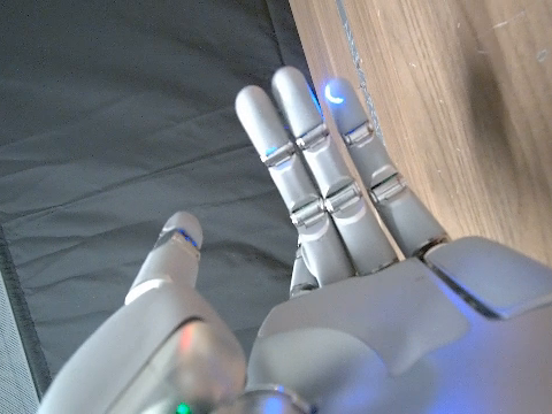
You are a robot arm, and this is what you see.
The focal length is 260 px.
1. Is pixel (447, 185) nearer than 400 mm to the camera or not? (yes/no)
yes
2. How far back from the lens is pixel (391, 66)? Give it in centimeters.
23.4 cm
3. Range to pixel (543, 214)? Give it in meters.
0.120 m
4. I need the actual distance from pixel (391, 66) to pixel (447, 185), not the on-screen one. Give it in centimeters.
11.7 cm
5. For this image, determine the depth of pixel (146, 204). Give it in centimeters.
63.3 cm
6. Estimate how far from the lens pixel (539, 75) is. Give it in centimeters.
10.5 cm
